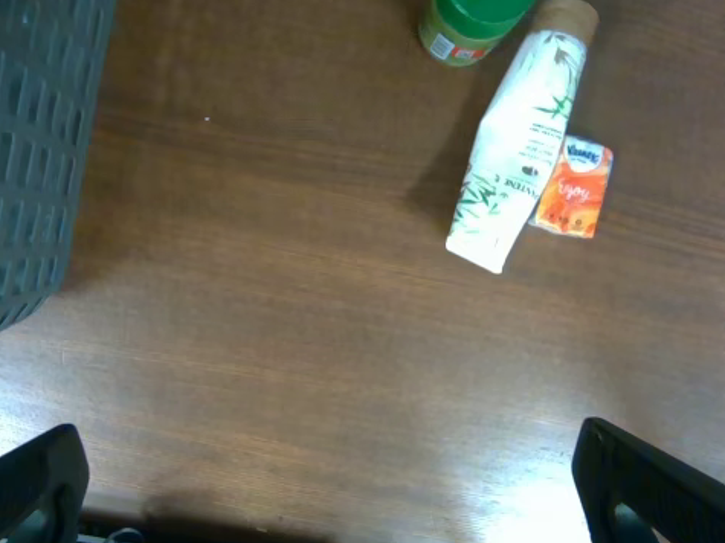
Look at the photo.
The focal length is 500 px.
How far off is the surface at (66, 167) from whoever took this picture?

0.356 metres

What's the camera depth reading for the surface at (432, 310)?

0.429 metres

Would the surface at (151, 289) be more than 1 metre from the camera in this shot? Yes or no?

no

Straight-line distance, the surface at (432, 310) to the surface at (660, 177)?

0.230 metres

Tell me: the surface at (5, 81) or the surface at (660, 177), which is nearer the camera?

the surface at (5, 81)

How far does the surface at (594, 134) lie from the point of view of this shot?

0.436 metres

